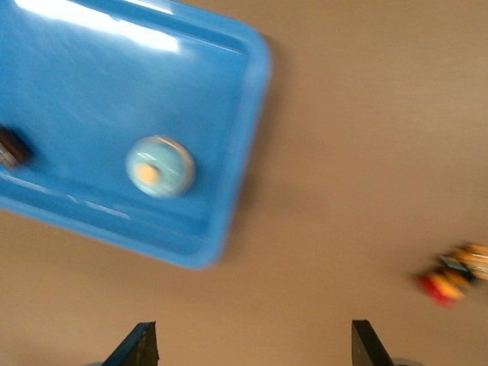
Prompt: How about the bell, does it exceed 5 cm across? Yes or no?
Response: Yes.

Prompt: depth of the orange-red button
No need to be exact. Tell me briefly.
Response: The orange-red button sits about 35 cm away.

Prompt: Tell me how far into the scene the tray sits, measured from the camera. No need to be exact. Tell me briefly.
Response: It's 31 cm away.

